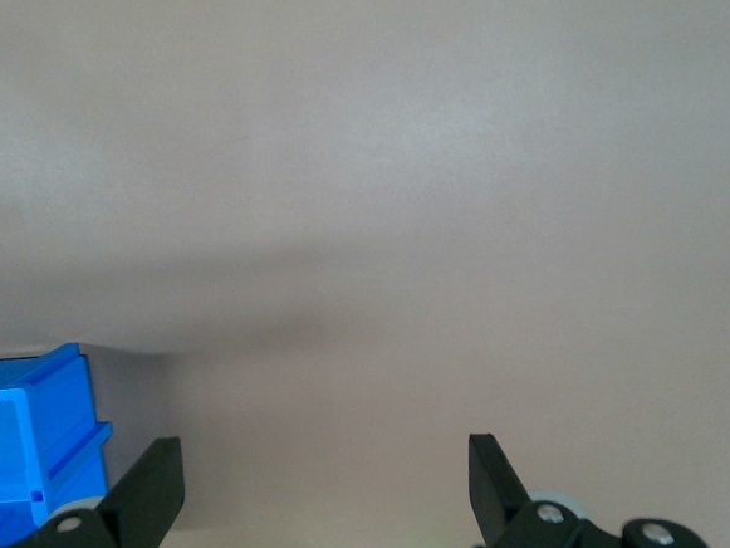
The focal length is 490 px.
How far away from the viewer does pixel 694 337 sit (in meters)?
0.656

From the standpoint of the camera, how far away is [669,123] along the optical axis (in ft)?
1.980

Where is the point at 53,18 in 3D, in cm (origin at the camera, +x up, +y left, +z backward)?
(30.9, 37.7, -57.2)

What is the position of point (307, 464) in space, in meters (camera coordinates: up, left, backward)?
(-0.267, 0.081, -0.684)

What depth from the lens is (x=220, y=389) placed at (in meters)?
0.662

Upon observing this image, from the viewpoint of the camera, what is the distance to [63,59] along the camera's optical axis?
58.1 cm

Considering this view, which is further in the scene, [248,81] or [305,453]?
[305,453]

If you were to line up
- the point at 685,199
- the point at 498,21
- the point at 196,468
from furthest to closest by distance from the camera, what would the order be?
1. the point at 196,468
2. the point at 685,199
3. the point at 498,21

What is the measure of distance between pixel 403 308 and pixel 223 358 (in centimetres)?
25.2

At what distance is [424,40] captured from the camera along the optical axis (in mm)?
582

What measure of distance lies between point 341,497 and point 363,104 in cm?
53.6

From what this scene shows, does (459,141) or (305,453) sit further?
(305,453)

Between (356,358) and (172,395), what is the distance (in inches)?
10.11

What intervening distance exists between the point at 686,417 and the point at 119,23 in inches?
35.54

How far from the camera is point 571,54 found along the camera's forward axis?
1.926 ft

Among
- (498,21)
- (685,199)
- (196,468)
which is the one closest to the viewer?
(498,21)

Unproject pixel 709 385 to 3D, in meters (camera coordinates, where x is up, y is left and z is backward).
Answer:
(-0.152, -0.472, -0.668)

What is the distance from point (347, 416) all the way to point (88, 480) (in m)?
0.347

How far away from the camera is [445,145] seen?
605mm

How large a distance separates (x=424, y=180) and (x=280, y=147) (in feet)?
0.604

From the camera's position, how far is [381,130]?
601mm

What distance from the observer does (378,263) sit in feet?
2.075

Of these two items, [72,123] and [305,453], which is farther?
[305,453]
